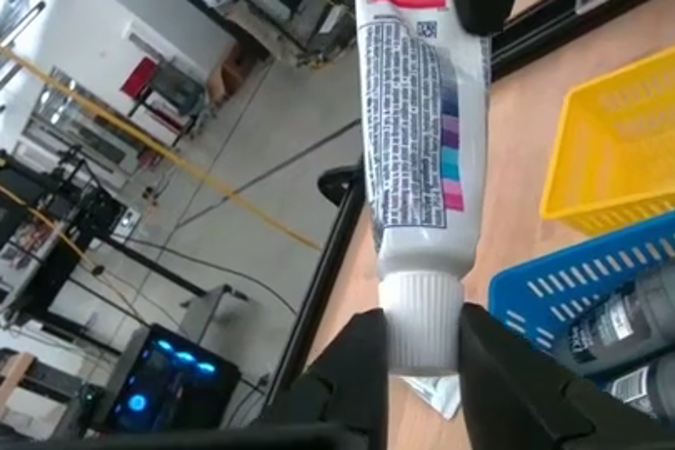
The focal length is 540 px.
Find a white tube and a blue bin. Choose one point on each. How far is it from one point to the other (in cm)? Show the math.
White tube: pixel (424, 59), depth ≈ 12.2 cm
Blue bin: pixel (542, 292), depth ≈ 31.4 cm
Gap in the image plane ≈ 11.4 cm
Depth gap = 31.4 − 12.2 = 19.2 cm
Total distance = √(gap in the image plane² + depth gap²) = √(11.4² + 19.2²) = 22.3 cm
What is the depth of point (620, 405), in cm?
6.6
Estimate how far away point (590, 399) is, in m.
0.067
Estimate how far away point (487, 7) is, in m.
0.128
